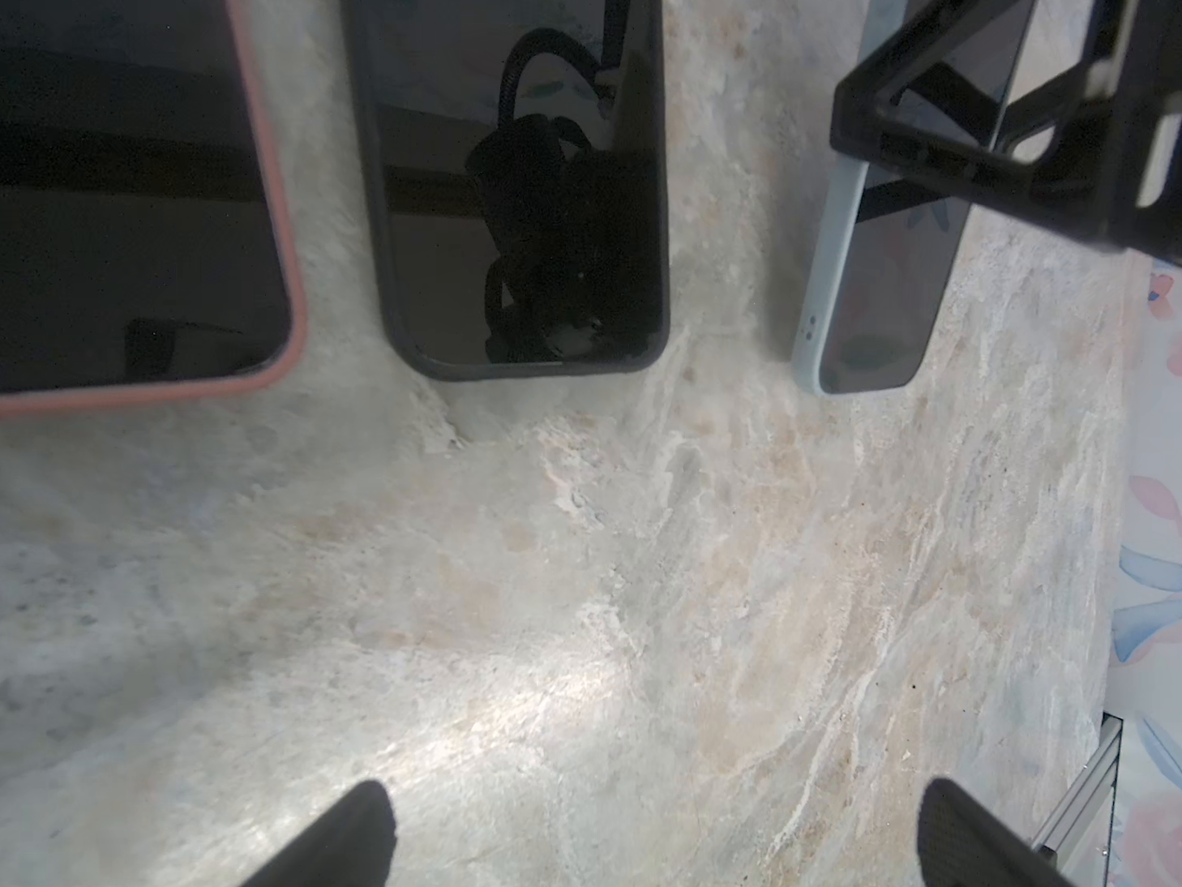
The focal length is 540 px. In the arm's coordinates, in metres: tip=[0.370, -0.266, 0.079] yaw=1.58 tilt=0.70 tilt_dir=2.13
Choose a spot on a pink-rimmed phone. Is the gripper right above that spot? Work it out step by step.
Pink-rimmed phone: at (98, 272)
Where the gripper would land: (505, 671)
Offset right in the image ≈ -0.069 m
Offset up in the image ≈ 0.085 m
Image right, in the arm's axes = (cos(yaw), sin(yaw)) = (cos(1.58), sin(1.58)) = (-0.009, 1.000)
Image up, in the arm's axes = (-sin(yaw), cos(yaw)) = (-1.000, -0.009)
Move = offset right × image right + offset up × image up = -0.069 × (-0.009, 1.000) + 0.085 × (-1.000, -0.009) = (-0.084, -0.070) m
New position = tip + move = (0.370, -0.266) + (-0.084, -0.070) = (0.286, -0.336) m
Distance to move = √((-0.084)² + (-0.070)²) = 0.109 m
Lined up (within 0.02 m)? 0.109 ≥ 0.02, so no
